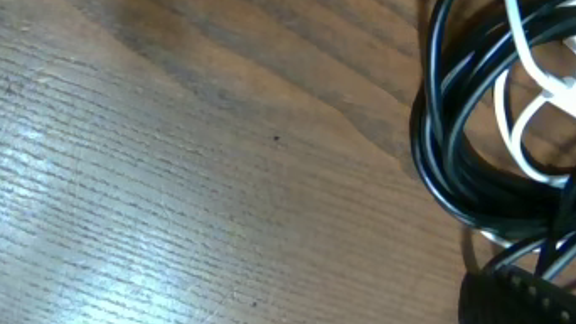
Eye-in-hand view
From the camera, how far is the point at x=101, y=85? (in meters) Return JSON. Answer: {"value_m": 0.178}
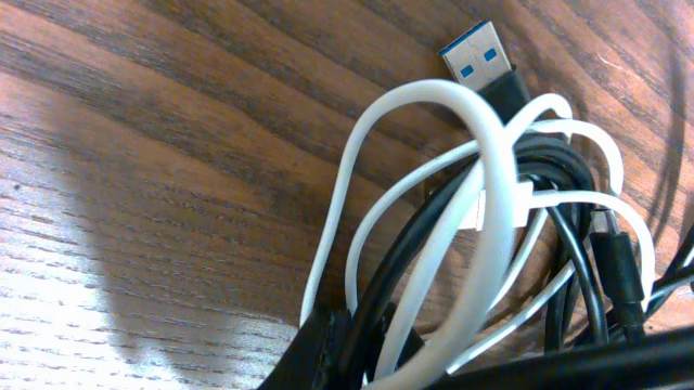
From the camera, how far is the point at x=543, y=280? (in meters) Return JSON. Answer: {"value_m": 0.118}
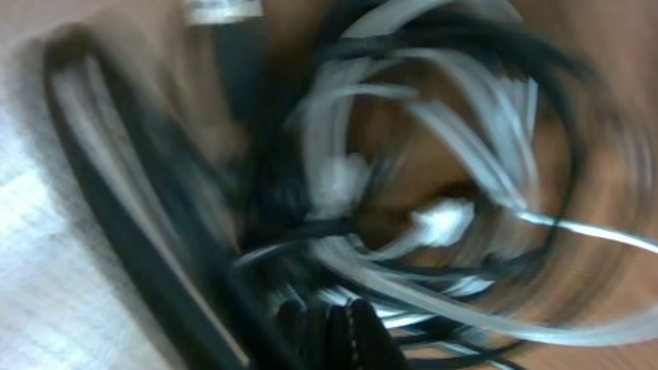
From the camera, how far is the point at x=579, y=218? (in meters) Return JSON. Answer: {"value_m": 0.190}
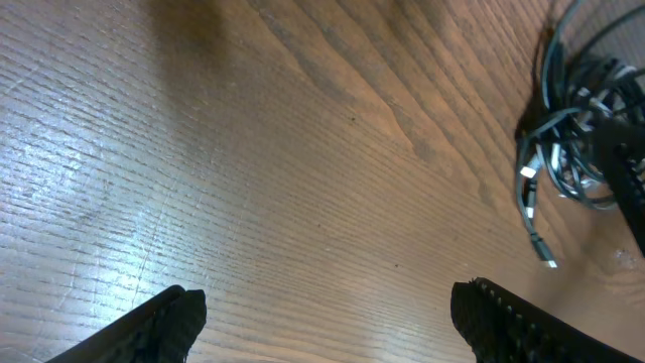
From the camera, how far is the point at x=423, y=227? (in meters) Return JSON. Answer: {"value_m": 0.247}
